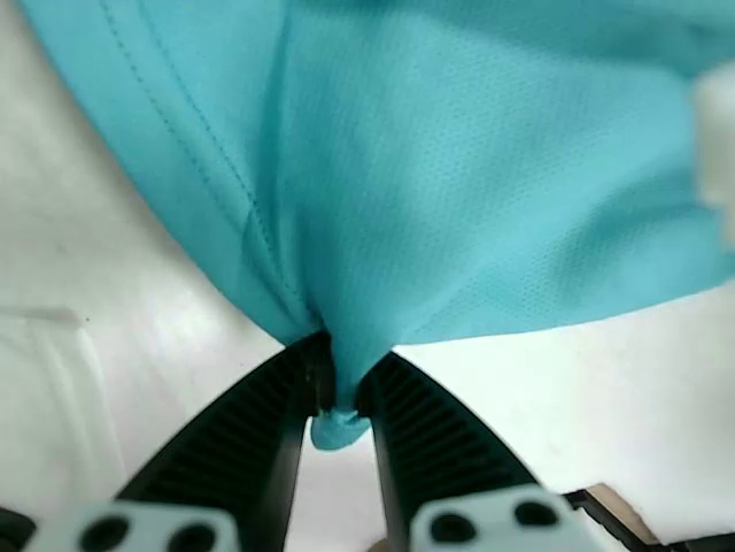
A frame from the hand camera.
**Distance of pixel (32, 78) from the lens in meters?**
0.116 m, roughly.

**From this vantage point, how far off is pixel (147, 242) in meters?**
Somewhere near 0.136 m.

**Which one's further back, pixel (93, 405) or pixel (211, 93)?**
Pixel (93, 405) is deeper.

**how about pixel (604, 276), is it farther than 0.3 m from the camera
Yes or no?**
no

**Work out how far pixel (61, 501) is from the camera's viewpoint. Measure in meters.**
I'd say 0.183 m.

